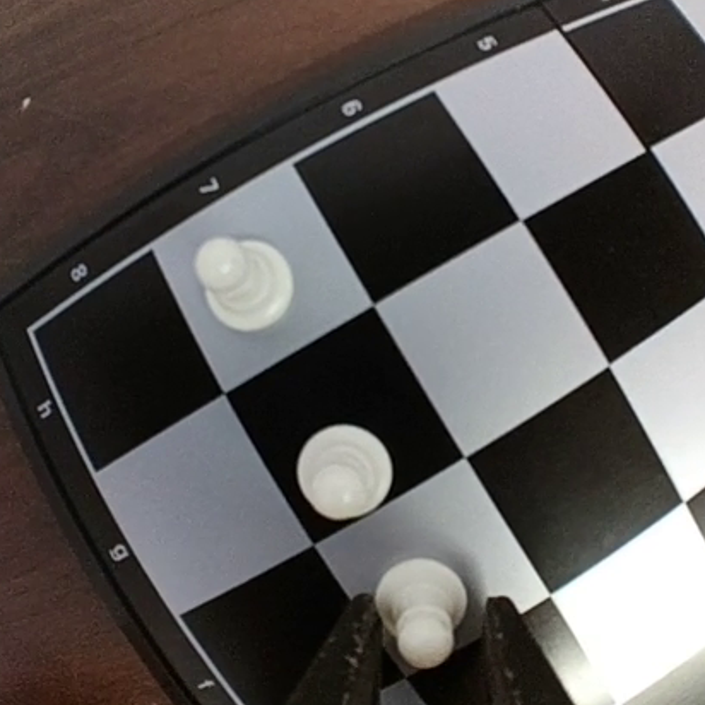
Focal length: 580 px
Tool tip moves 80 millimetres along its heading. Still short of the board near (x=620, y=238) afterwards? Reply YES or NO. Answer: NO.
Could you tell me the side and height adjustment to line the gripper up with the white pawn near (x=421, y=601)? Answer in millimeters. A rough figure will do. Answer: Left 2 millimetres, then up 6 millimetres.
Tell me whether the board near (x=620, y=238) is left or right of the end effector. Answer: Right.
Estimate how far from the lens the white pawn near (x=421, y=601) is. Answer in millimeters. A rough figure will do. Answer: About 90 millimetres.
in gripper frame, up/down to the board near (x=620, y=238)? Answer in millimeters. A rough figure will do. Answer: Up 58 millimetres.
